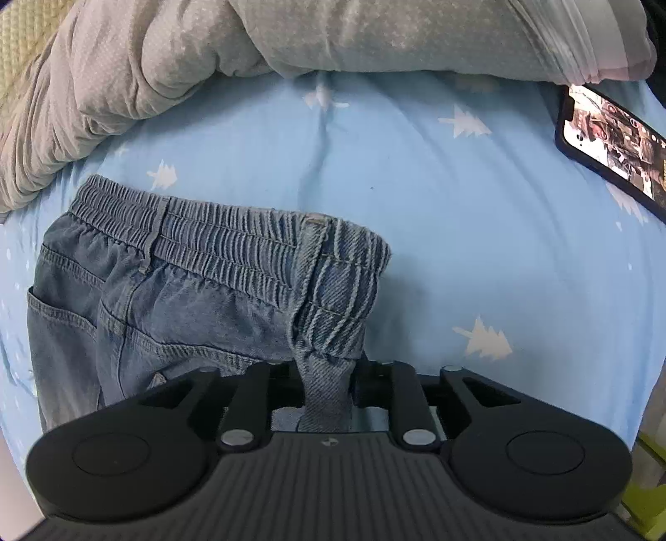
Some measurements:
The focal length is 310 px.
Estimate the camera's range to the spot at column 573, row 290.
14.9 cm
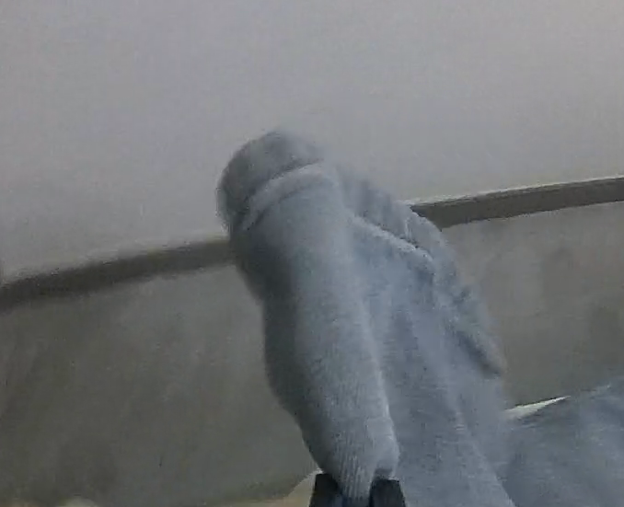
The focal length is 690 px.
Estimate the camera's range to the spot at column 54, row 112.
57.6 cm
